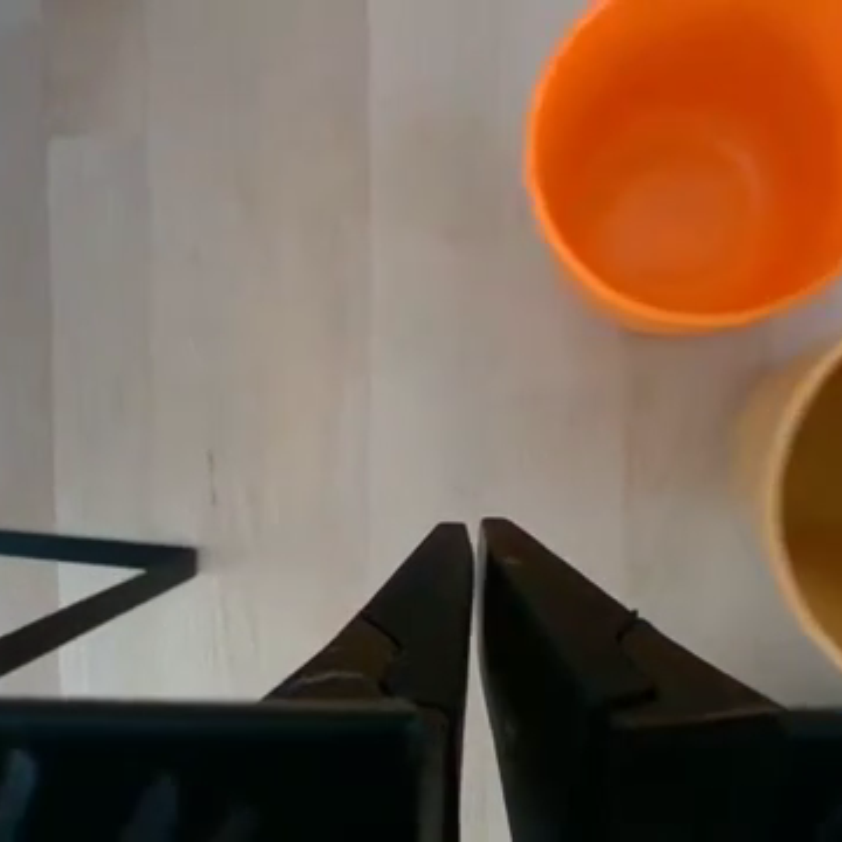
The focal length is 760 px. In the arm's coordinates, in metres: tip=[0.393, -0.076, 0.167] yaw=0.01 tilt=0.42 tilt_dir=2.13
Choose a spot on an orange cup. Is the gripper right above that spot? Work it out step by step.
Orange cup: at (735, 115)
Spot straight below the gripper: (538, 482)
Offset right in the image ≈ 0.063 m
Offset up in the image ≈ 0.116 m
Image right, in the arm's axes = (cos(yaw), sin(yaw)) = (cos(0.01), sin(0.01)) = (1.000, 0.010)
Image up, in the arm's axes = (-sin(yaw), cos(yaw)) = (-0.010, 1.000)
Move = offset right * image right + offset up * image up = 0.063 * (1.000, 0.010) + 0.116 * (-0.010, 1.000) = (0.062, 0.117) m
Goal = tip + move = (0.393, -0.076) + (0.062, 0.117) = (0.455, 0.041) m
Distance to move = sqrt(0.062^2 + 0.117^2) = 0.132 m
Lined up (within 0.02 m)? 0.132 >= 0.02, so no
